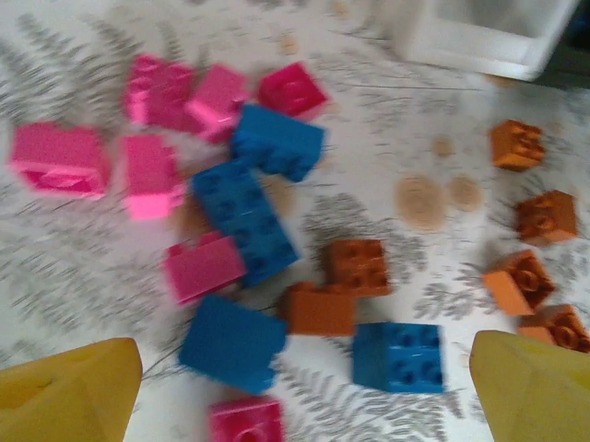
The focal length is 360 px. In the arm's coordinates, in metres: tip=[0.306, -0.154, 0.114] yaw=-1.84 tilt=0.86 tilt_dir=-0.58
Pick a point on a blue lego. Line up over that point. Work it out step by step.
Blue lego: at (396, 356)
Where the gripper would land: (252, 353)
Error right in the image ≈ 0.067 m
Error up in the image ≈ -0.002 m
Image right, in the arm's axes = (cos(yaw), sin(yaw)) = (cos(-1.84), sin(-1.84)) = (-0.266, -0.964)
Image up, in the arm's axes = (-sin(yaw), cos(yaw)) = (0.964, -0.266)
Move = error right × image right + error up × image up = 0.067 × (-0.266, -0.964) + (-0.002) × (0.964, -0.266) = (-0.020, -0.064) m
Goal = tip + move = (0.306, -0.154) + (-0.020, -0.064) = (0.286, -0.218) m
Length of the move = √((-0.020)² + (-0.064)²) = 0.067 m
Lined up to begin with (within 0.02 m)? 0.067 ≥ 0.02, so no
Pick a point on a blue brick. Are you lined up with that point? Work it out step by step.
Blue brick: at (232, 343)
Where the gripper would land: (252, 353)
Error right in the image ≈ -0.009 m
Error up in the image ≈ 0.005 m
Image right, in the arm's axes = (cos(yaw), sin(yaw)) = (cos(-1.84), sin(-1.84)) = (-0.266, -0.964)
Image up, in the arm's axes = (-sin(yaw), cos(yaw)) = (0.964, -0.266)
Move = error right × image right + error up × image up = -0.009 × (-0.266, -0.964) + 0.005 × (0.964, -0.266) = (0.007, 0.007) m
Goal = tip + move = (0.306, -0.154) + (0.007, 0.007) = (0.313, -0.147) m
Length of the move = √(0.007² + 0.007²) = 0.010 m
Lined up (within 0.02 m)? 0.010 < 0.02, so yes
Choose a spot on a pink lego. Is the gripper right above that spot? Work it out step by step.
Pink lego: at (60, 161)
Where the gripper would land: (252, 353)
Error right in the image ≈ -0.086 m
Error up in the image ≈ 0.078 m
Image right, in the arm's axes = (cos(yaw), sin(yaw)) = (cos(-1.84), sin(-1.84)) = (-0.266, -0.964)
Image up, in the arm's axes = (-sin(yaw), cos(yaw)) = (0.964, -0.266)
Move = error right × image right + error up × image up = -0.086 × (-0.266, -0.964) + 0.078 × (0.964, -0.266) = (0.098, 0.062) m
Goal = tip + move = (0.306, -0.154) + (0.098, 0.062) = (0.404, -0.092) m
Length of the move = √(0.098² + 0.062²) = 0.116 m
Lined up (within 0.02 m)? 0.116 ≥ 0.02, so no
